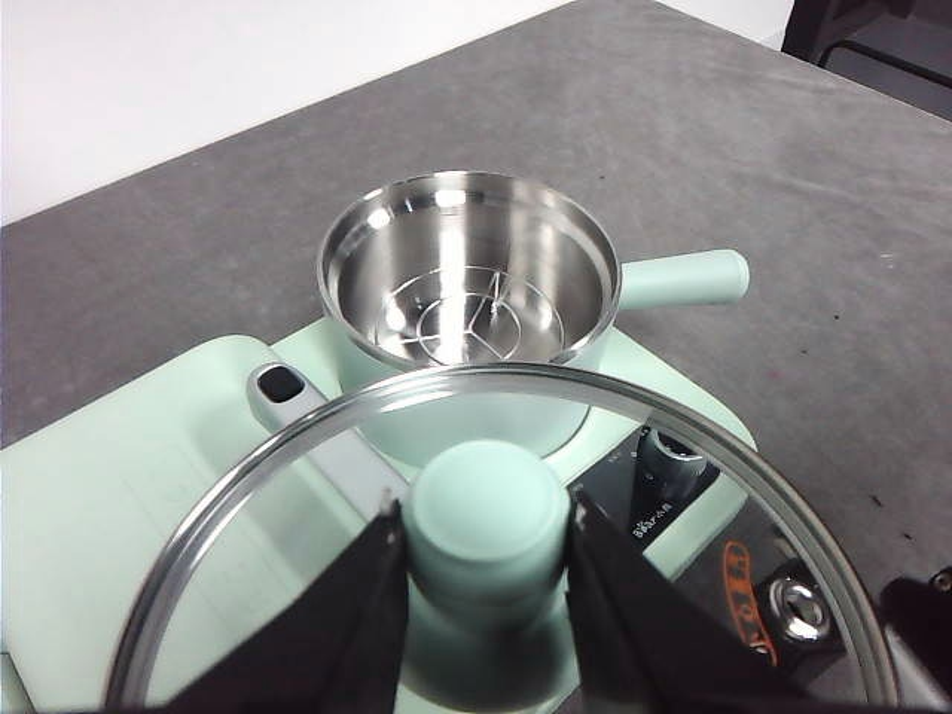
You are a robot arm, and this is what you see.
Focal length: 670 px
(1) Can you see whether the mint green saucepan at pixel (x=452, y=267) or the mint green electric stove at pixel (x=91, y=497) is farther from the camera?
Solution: The mint green saucepan is farther.
